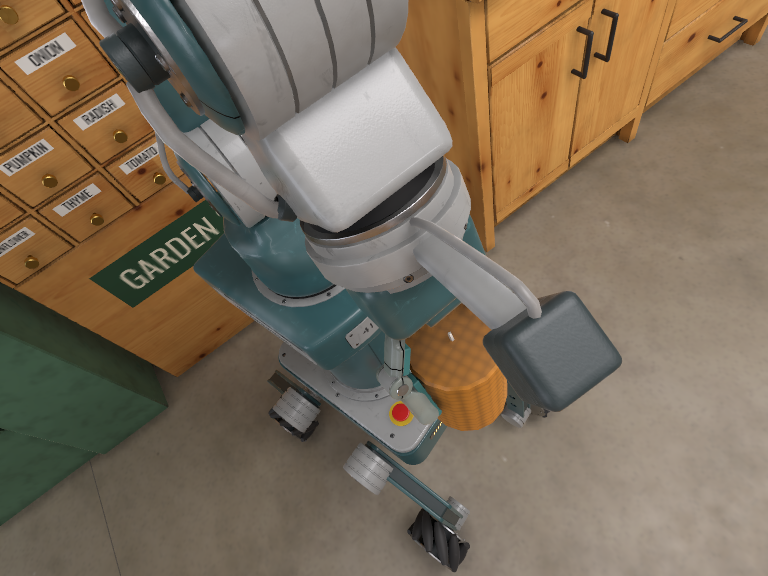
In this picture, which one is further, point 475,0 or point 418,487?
point 418,487

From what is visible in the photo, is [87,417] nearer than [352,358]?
No

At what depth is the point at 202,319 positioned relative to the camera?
1453mm

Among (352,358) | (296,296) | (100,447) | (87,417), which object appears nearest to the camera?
(296,296)

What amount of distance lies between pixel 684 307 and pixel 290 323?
47.65 inches

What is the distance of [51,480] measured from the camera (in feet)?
4.712

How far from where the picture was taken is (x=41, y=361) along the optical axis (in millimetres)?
1116

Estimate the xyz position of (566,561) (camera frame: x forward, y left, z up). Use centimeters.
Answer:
(105.2, -42.5, -63.8)

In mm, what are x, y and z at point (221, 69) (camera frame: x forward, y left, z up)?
(113, 41, 55)

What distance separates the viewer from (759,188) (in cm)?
141.1

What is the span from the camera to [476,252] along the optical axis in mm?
125

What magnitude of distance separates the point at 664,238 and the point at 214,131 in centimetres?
142.9

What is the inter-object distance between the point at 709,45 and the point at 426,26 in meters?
1.122

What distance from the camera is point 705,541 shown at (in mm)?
1012

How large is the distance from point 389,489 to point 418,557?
0.174 m

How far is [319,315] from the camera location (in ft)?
1.808

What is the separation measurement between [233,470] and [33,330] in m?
0.650

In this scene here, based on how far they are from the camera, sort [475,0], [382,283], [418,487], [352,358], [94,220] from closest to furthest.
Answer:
[382,283] → [352,358] → [475,0] → [418,487] → [94,220]

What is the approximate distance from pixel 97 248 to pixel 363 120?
117.9 cm

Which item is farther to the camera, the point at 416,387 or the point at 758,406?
the point at 758,406

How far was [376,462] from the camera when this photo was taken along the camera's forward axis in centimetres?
87.6

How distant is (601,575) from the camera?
102.4 centimetres

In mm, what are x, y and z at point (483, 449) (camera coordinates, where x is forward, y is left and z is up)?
(1216, -268, -435)
